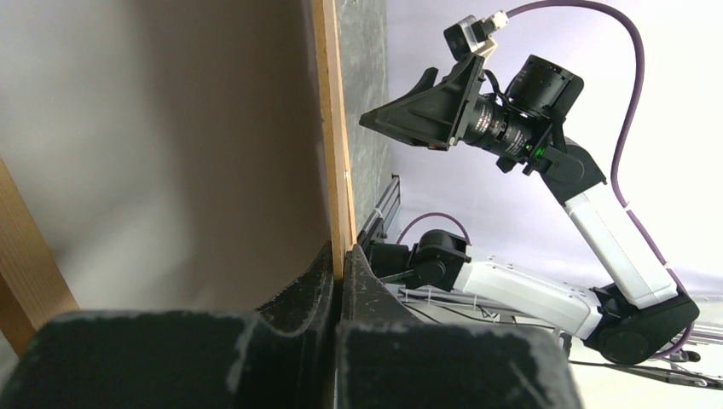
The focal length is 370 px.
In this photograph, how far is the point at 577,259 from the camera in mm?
780

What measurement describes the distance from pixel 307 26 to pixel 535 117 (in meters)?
0.28

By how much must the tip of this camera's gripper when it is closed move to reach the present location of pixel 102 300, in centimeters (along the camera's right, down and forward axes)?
(-11.0, 2.5, 1.5)

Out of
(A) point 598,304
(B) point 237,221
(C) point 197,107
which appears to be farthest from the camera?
(A) point 598,304

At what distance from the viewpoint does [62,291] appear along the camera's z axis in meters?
0.14

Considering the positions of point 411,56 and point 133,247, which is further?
point 411,56

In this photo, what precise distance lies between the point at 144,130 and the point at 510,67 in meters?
0.66

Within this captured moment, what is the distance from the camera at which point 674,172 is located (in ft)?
2.20

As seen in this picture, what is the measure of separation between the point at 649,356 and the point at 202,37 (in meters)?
0.60

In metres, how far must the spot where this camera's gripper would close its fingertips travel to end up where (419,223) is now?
0.71

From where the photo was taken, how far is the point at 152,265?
189 mm

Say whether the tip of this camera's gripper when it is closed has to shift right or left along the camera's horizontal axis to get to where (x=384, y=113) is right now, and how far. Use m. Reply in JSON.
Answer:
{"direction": "right", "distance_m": 0.031}

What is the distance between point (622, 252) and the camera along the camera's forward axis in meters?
0.45

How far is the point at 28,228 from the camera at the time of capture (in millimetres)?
132

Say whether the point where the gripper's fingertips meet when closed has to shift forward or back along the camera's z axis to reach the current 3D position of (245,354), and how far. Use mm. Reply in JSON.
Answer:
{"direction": "back", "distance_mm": 116}

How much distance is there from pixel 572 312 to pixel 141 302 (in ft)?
1.69

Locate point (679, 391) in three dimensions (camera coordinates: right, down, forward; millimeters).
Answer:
(891, 515, 1017)

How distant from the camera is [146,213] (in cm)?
18.4

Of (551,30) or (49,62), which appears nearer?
(49,62)

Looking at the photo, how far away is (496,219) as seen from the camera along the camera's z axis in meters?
0.80

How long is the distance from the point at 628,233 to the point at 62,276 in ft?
1.75

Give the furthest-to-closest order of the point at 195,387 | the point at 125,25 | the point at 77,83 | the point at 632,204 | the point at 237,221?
1. the point at 632,204
2. the point at 237,221
3. the point at 125,25
4. the point at 77,83
5. the point at 195,387

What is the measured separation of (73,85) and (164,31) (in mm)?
61

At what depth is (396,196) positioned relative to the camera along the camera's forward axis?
0.80 meters

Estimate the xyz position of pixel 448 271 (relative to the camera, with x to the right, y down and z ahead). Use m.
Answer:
(0.125, 0.092, 0.524)

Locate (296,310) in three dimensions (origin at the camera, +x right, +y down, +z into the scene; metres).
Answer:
(-0.014, 0.023, 0.080)

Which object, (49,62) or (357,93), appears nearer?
(49,62)
